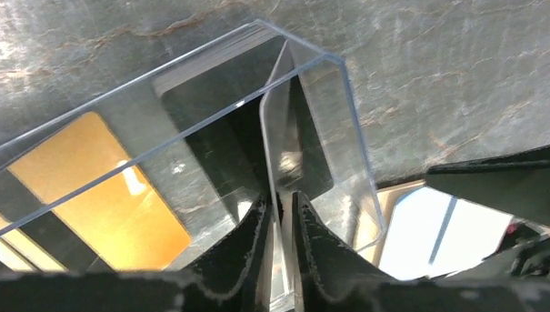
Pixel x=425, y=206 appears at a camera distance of 272 mm.
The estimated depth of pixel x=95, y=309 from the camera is 32 mm.
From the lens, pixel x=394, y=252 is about 287 mm away.
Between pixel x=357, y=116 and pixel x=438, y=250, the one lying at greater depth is pixel x=438, y=250.
